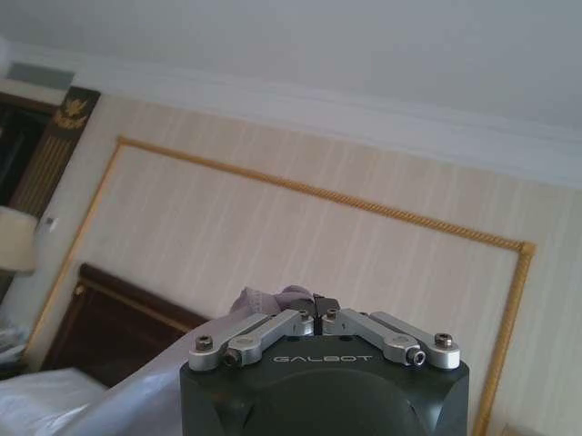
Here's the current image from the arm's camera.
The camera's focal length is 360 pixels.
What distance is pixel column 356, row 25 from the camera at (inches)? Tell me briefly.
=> Looking through the camera, pixel column 356, row 25 is about 57.7 in away.
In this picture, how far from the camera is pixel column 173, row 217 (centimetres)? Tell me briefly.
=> The distance between the lens and pixel column 173, row 217 is 206.6 cm.
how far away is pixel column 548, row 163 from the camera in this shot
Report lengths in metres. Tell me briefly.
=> Measured from the camera, pixel column 548, row 163 is 1.550 m away.
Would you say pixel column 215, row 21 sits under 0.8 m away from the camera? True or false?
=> false
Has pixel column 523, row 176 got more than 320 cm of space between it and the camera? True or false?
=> false
